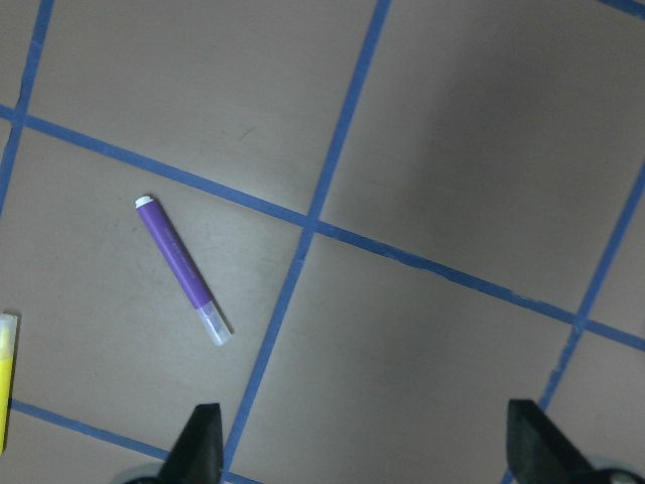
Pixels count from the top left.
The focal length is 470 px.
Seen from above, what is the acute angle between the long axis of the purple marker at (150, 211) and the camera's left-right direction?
Roughly 63°.

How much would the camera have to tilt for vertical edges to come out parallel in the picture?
Roughly 80°.

